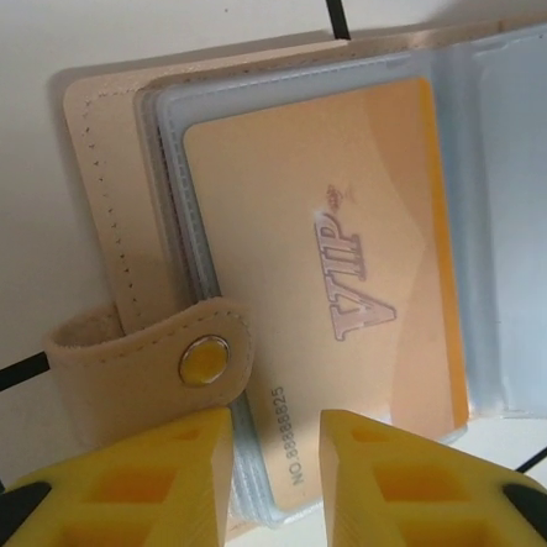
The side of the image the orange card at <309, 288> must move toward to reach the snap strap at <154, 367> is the left.
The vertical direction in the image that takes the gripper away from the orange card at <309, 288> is down.
